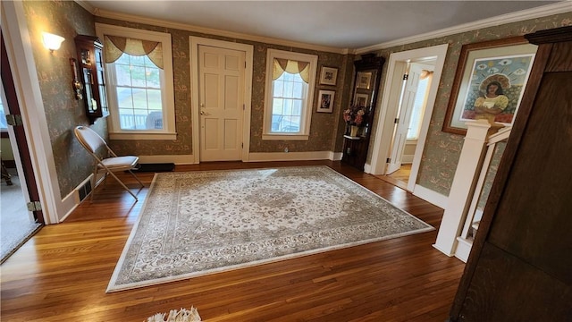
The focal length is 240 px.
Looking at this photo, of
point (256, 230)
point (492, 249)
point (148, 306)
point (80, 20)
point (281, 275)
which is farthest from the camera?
point (80, 20)

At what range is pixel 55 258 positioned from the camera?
1810mm

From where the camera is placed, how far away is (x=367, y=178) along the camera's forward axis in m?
4.27

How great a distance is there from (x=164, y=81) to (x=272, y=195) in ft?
8.63

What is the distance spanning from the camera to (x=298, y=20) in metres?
3.17

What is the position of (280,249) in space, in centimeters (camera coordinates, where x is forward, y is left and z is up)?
(211, 5, -79)

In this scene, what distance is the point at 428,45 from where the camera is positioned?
136 inches

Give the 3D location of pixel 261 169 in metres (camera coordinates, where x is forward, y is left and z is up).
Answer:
(4.28, 0.44, -0.15)

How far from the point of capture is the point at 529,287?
1.12 meters

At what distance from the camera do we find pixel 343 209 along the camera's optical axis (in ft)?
9.64

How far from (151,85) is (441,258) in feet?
14.9

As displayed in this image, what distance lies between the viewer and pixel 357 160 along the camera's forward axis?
15.8ft

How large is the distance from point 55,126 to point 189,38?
7.74ft

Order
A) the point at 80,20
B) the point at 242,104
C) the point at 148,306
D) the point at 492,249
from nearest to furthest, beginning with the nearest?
1. the point at 492,249
2. the point at 148,306
3. the point at 80,20
4. the point at 242,104

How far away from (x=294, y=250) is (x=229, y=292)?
68 centimetres

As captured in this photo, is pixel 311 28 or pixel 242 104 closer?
pixel 311 28

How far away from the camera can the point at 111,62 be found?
3611mm

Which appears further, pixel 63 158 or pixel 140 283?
pixel 63 158

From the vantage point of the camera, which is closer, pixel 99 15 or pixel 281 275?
pixel 281 275

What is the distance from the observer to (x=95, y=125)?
3285 mm

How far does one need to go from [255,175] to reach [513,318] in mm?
3223

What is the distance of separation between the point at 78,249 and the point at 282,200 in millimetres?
2009

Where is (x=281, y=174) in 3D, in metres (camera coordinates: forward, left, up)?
(4.05, 0.08, -0.24)
